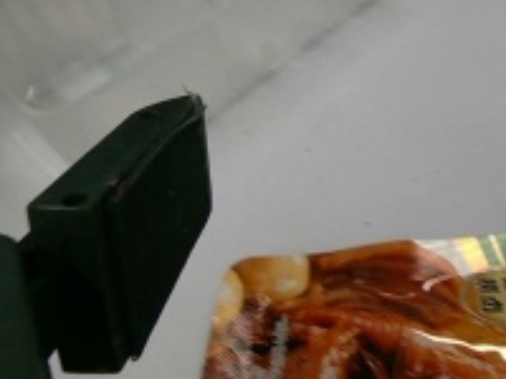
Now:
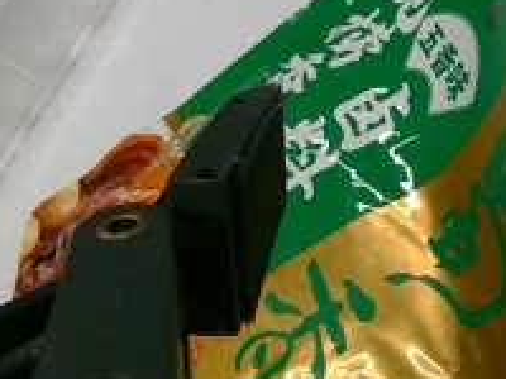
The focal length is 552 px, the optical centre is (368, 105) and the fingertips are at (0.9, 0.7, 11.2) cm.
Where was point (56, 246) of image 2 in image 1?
[274, 340]
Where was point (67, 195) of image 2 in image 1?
[287, 268]
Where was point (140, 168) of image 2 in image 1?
[422, 295]
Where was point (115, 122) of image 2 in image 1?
[350, 194]
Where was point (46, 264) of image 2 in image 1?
[253, 359]
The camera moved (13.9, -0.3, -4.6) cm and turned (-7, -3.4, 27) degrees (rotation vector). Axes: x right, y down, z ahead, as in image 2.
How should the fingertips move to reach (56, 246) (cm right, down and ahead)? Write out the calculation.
Same point in image 1: (274, 340)
Lens distortion: small
Without the rotation = (274, 340) rotated by (7, 3.4, -27) degrees = (406, 274)
Shift in x = 406 − 56 = 350 px
Pixels from centre = 406 − 368 = 38 px
Depth = (focal length × move right − pixels from centre × move ahead) / shift = (552 × 13.9 − 38 × (-4.6)) / 350 = (7672.8 − (-174.8)) / 350 = 7847.6 / 350 = 22.4 cm
Right of the camera ≈ -12.8 cm
Down from the camera ≈ 5.8 cm
From the fingertips = (right, down, depth) − fingertips = (-12.8, 5.8, 22.4) − (0.9, 0.7, 11.2) = (-13.7, 5.1, 11.2) cm
Between the fingers? no
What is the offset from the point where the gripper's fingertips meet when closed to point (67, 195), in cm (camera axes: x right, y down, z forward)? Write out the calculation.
Same point in image 1: (287, 268)
Lens distortion: small
Without the rotation = (287, 268) rotated by (7, 3.4, -27) degrees = (386, 210)
Shift in x = 386 − 67 = 319 px
Pixels from centre = 386 − 368 = 18 px
Depth = (focal length × move right − pixels from centre × move ahead) / shift = (552 × 13.9 − 18 × (-4.6)) / 319 = (7672.8 − (-82.8)) / 319 = 7755.6 / 319 = 24.3 cm
Right of the camera ≈ -13.4 cm
Down from the camera ≈ 4.0 cm
From the fingertips = (right, down, depth) − fingertips = (-13.4, 4.0, 24.3) − (0.9, 0.7, 11.2) = (-14.3, 3.3, 13.1) cm
Between the fingers? no
